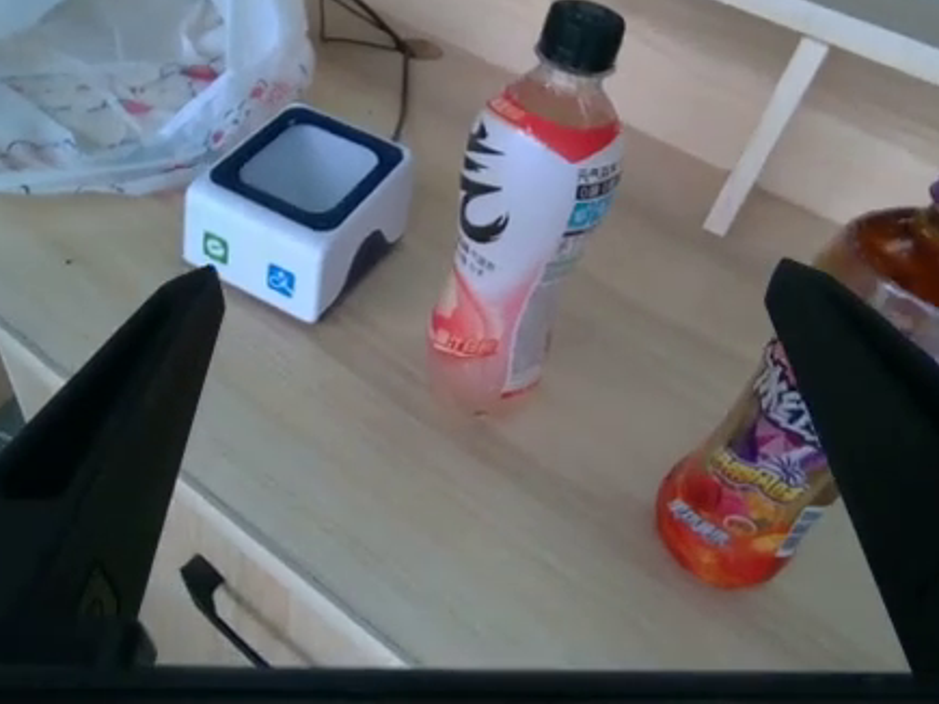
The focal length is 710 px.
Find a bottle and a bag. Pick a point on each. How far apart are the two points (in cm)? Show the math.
Bottle: at (540, 167), depth ~ 27.0 cm
Bag: at (93, 48), depth ~ 59.8 cm
Offset in the image plane ~ 37.1 cm
Depth offset = 59.8 - 27.0 = 32.8 cm
Straight-line distance = sqrt(offset in the image plane**2 + depth offset**2) = sqrt(37.1**2 + 32.8**2) = 49.5 cm
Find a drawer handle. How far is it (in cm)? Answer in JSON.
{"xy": [203, 581], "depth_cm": 37.7}
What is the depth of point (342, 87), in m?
0.637
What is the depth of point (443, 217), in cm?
51.3
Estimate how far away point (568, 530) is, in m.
0.347
